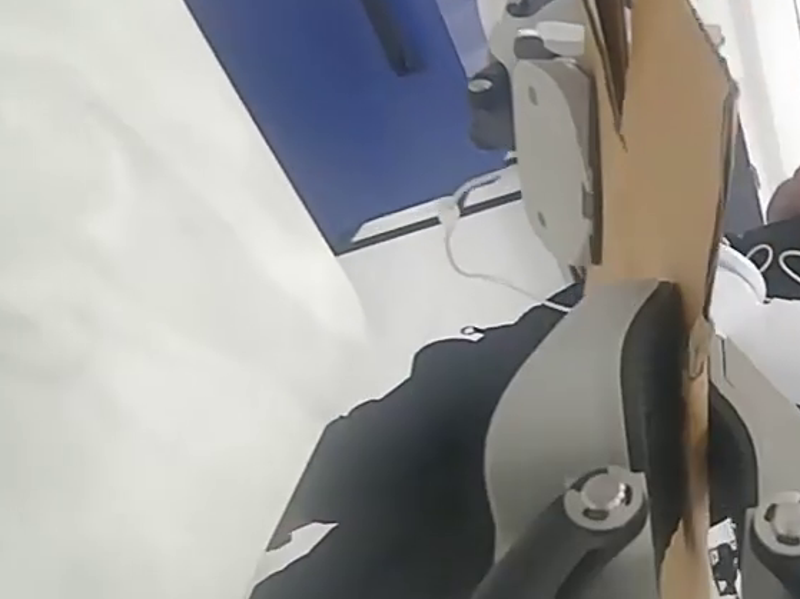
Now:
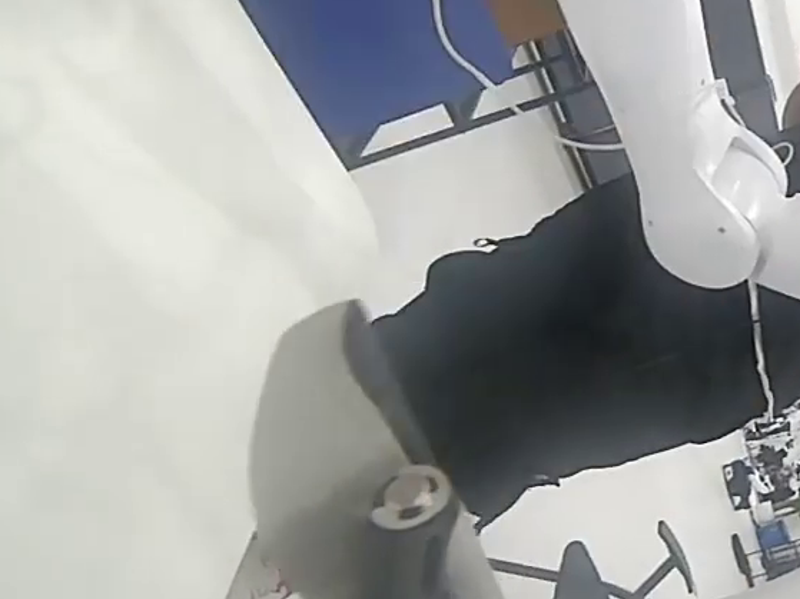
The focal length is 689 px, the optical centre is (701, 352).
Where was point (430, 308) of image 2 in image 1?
[411, 396]
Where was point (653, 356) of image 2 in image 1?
hidden
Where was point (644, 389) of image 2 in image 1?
hidden
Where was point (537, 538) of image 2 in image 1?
out of view
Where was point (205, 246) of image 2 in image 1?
[199, 343]
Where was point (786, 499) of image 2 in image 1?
hidden
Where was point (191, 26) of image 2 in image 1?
[198, 131]
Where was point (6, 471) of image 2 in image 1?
out of view
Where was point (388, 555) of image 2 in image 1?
moved
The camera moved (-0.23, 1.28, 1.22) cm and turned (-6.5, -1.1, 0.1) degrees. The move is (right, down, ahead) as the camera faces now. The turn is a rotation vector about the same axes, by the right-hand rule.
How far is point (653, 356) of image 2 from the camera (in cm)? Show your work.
In image 1: hidden, so can't triangulate
Depth: about 88.0 cm
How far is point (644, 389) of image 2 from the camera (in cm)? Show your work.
In image 1: hidden, so can't triangulate
Depth: about 89.5 cm
